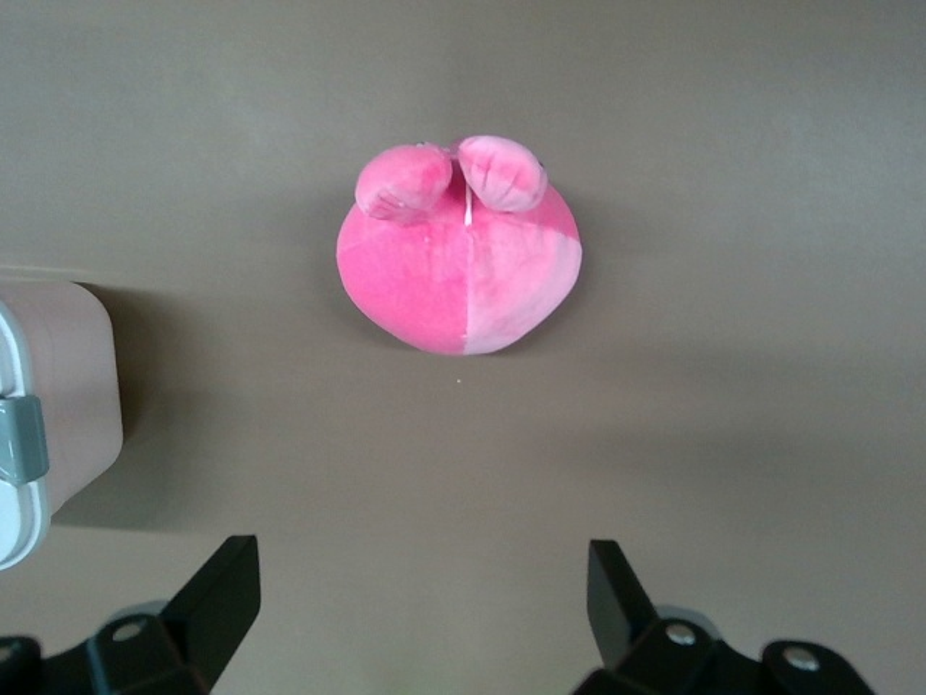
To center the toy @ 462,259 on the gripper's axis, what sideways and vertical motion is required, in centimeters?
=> Right: 1.0 centimeters, up: 9.4 centimeters.
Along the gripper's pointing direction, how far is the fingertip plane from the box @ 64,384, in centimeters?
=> Approx. 29.1 centimeters.
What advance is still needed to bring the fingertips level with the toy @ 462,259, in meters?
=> Approx. 0.215 meters.
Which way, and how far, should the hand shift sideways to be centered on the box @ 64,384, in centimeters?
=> Left: 31.3 centimeters.
